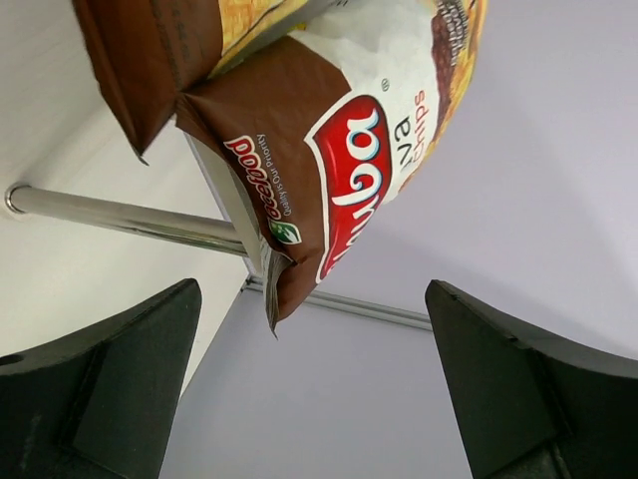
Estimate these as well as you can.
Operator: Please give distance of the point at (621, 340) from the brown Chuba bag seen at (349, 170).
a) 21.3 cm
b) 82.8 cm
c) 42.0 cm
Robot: b
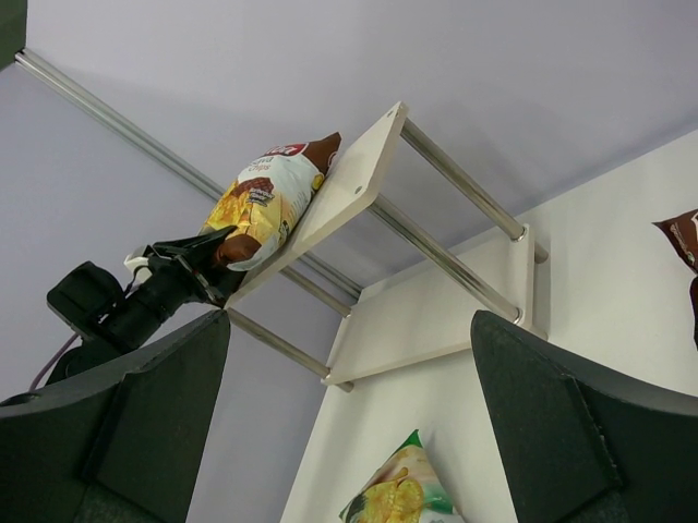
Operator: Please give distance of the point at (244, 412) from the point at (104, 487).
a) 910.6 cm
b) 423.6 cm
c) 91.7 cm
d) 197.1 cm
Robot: c
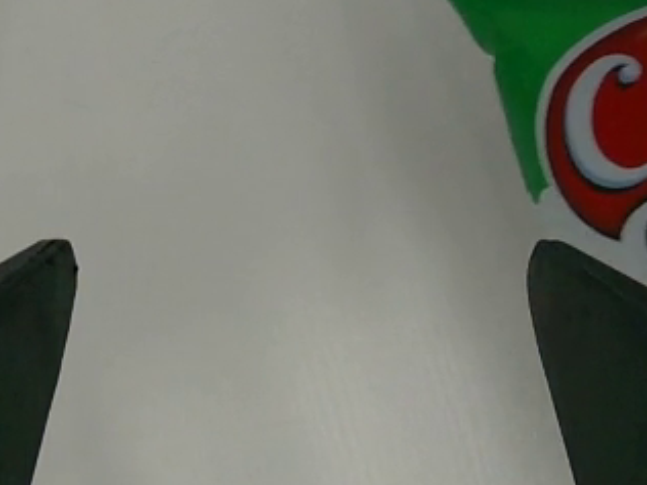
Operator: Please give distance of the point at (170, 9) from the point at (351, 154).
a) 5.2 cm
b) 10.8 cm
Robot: b
